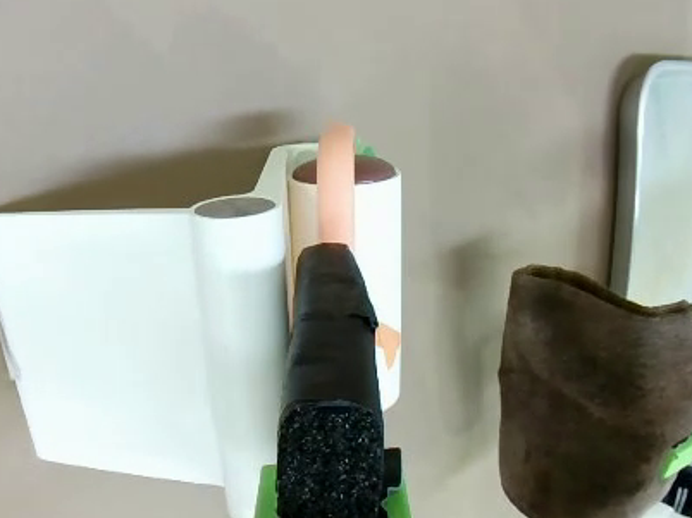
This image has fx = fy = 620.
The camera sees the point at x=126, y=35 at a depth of eight inches.
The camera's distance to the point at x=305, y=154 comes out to ten inches.
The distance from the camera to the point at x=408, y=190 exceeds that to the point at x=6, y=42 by five inches.
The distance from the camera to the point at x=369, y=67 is eleven inches.
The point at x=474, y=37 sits thirteen inches from the camera.
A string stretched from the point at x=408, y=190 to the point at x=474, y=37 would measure four inches.
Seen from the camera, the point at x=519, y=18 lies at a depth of fourteen inches.
